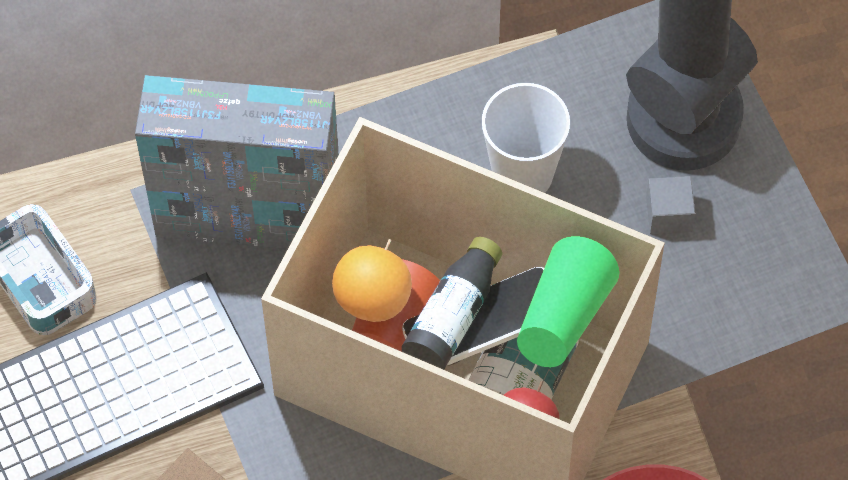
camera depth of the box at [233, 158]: 2.67 meters
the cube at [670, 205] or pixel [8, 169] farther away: Pixel [8, 169]
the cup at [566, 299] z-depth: 2.55 meters
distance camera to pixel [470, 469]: 2.70 meters
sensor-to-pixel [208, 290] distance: 2.80 meters
